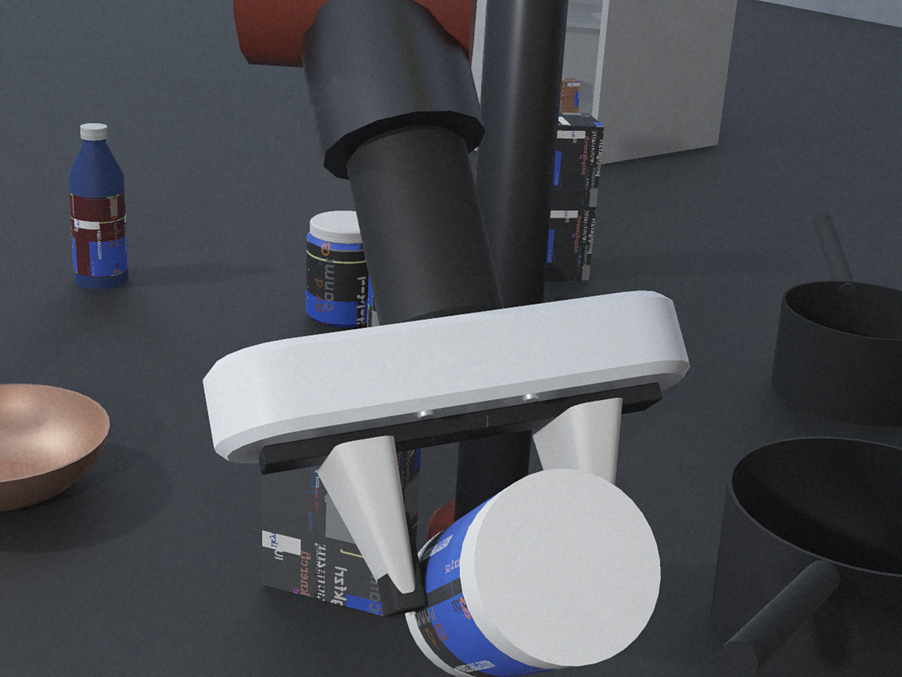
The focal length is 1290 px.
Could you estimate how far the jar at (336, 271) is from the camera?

143 centimeters

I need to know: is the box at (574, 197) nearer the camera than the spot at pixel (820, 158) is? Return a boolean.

True

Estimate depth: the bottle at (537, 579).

33 centimeters

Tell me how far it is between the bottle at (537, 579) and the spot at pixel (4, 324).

120 centimeters

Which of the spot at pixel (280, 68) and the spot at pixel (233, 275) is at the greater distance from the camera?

The spot at pixel (280, 68)

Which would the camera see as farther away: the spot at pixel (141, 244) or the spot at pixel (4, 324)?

The spot at pixel (141, 244)

